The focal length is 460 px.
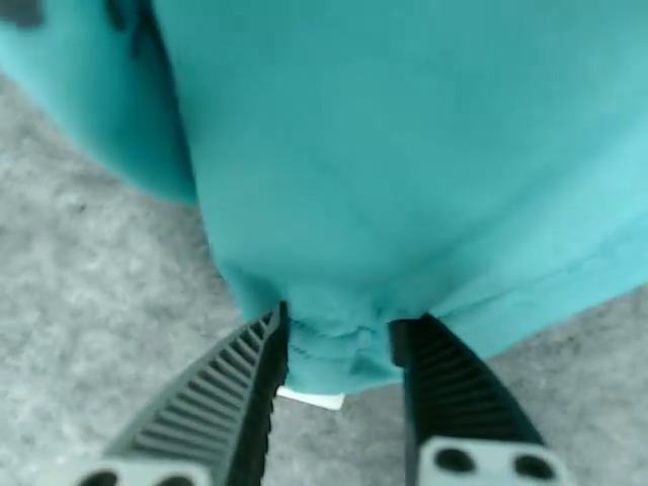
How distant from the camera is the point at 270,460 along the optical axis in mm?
140

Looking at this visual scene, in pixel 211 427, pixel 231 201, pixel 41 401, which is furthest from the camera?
pixel 41 401

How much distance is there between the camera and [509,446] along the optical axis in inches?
2.94

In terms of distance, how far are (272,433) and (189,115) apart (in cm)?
9.3

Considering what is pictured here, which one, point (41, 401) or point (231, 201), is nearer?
point (231, 201)

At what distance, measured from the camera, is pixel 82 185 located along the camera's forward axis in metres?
0.108

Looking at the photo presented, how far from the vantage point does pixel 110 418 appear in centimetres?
13.5

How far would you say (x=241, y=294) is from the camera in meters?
0.118

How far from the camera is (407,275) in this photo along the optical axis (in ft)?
0.381

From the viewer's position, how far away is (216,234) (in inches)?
4.50

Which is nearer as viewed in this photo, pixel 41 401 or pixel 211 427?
pixel 211 427

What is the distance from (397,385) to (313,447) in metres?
0.033

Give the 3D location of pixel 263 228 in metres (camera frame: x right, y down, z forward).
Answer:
(-0.014, -0.004, 0.112)

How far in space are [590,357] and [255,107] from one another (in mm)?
110

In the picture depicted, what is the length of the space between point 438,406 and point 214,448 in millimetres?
42

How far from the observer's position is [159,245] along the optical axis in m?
0.114

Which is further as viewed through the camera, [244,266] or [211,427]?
[244,266]

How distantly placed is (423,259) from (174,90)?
7.0 centimetres

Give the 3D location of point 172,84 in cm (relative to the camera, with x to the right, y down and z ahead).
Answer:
(-3.2, -3.4, 9.9)

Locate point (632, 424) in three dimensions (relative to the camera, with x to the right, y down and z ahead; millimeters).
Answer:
(91, 53, 133)

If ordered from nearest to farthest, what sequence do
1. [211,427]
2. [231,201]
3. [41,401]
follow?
[211,427] → [231,201] → [41,401]

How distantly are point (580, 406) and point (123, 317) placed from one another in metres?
0.130

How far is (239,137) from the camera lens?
4.15 inches
